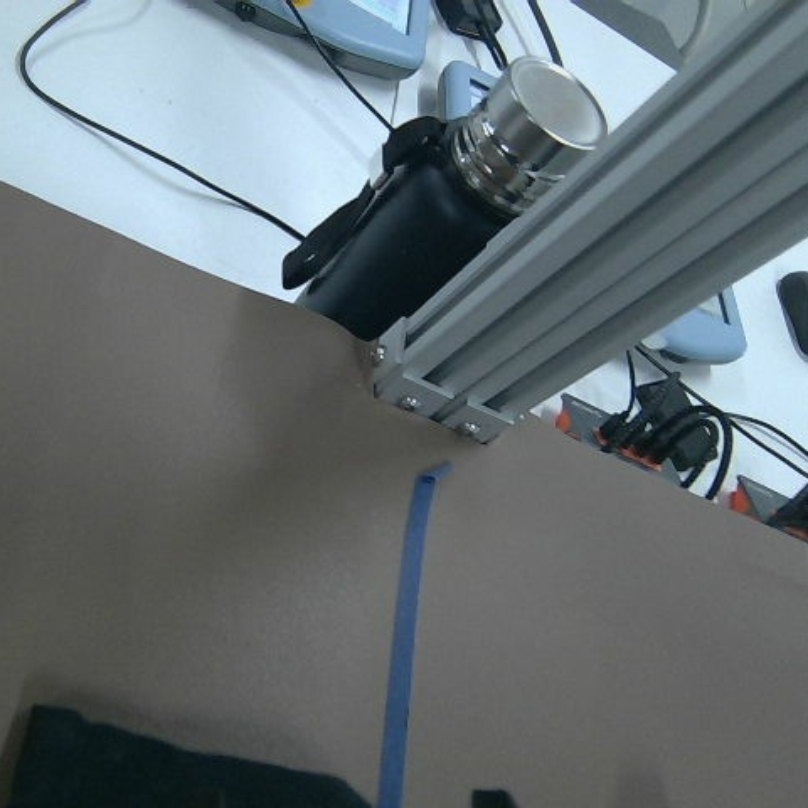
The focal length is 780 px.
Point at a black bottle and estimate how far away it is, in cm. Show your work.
Pixel: (458, 177)
Opposite edges: (309, 308), (567, 73)
Span in pixels = sqrt((567 - 309)^2 + (308 - 73)^2) = 349 px
Physical span: about 14.9 cm
Distance = focal length * physical span / span in pixels = 780 * 14.9 / 349 = 33.3 cm
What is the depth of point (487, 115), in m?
0.315
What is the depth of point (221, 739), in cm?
26.6
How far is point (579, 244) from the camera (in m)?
0.268
